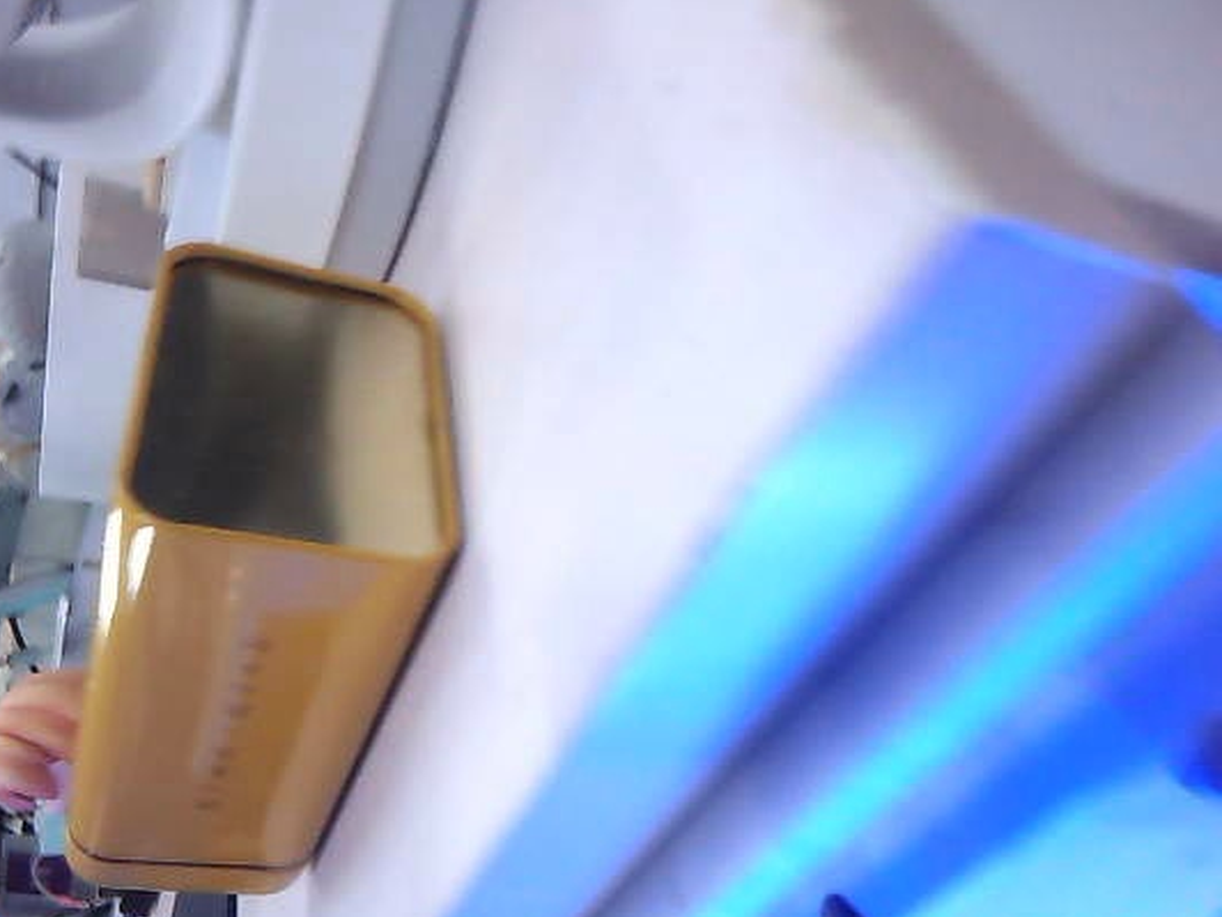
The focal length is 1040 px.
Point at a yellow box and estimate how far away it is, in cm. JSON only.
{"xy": [285, 532], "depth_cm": 17.8}
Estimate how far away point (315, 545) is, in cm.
17.9
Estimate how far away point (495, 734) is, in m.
0.161
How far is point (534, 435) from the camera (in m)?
0.165
